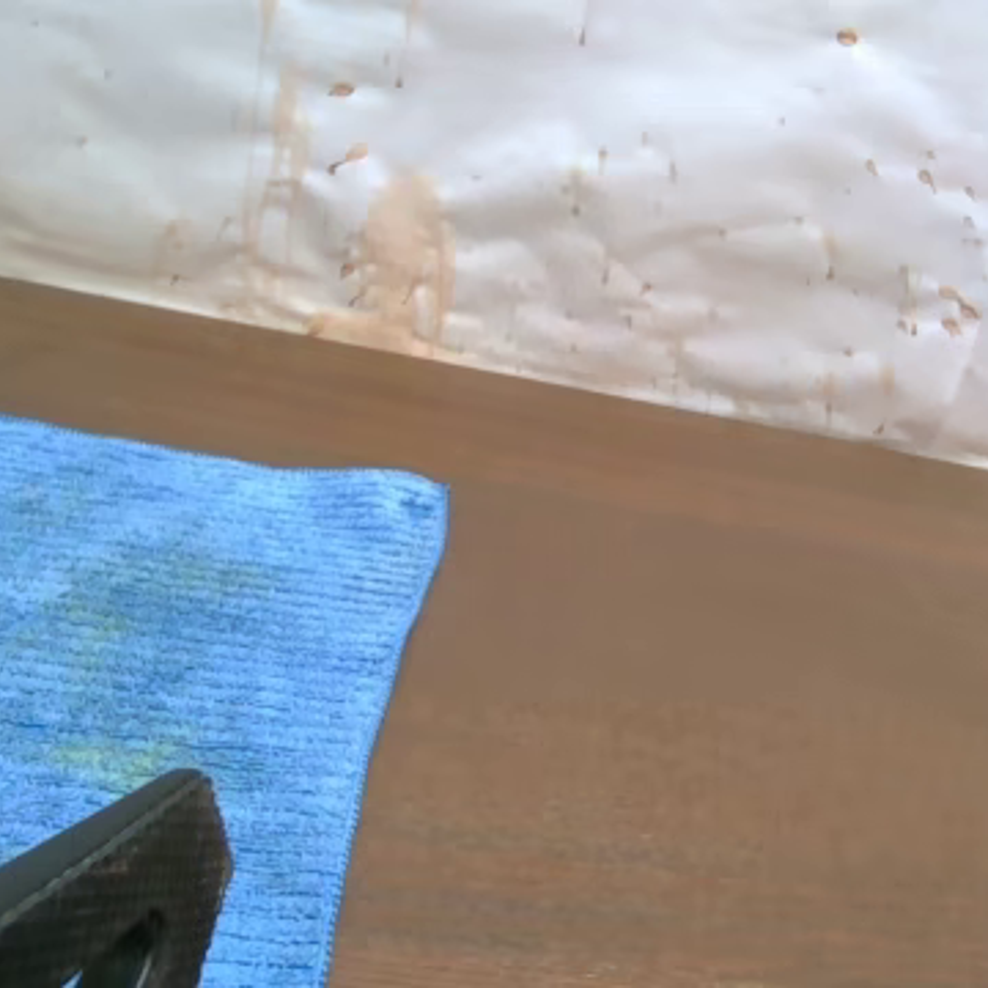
If the gripper moves 7 centimetres in the direction it points, is it still short of the cloth located at 28,660, or not? (Y/N)
Answer:
Y
how much do we shift the wrist sideways to center the fingers on the cloth located at 28,660
A rough figure will do. Don't use digits.
Answer:
Left: twenty-two centimetres
